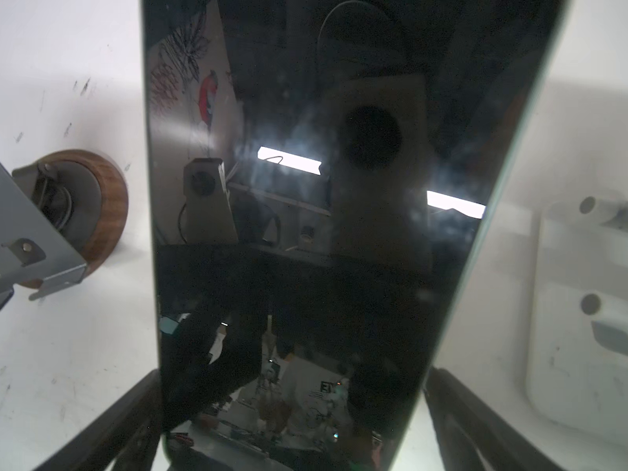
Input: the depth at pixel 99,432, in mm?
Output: 64mm
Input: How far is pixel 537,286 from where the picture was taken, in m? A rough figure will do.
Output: 0.16m
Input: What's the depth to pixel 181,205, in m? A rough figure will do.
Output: 0.06m
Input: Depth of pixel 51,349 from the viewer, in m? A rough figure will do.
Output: 0.16m
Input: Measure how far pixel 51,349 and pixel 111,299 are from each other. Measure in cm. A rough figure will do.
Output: 5cm
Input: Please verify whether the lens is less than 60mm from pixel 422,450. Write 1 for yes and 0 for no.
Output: 0
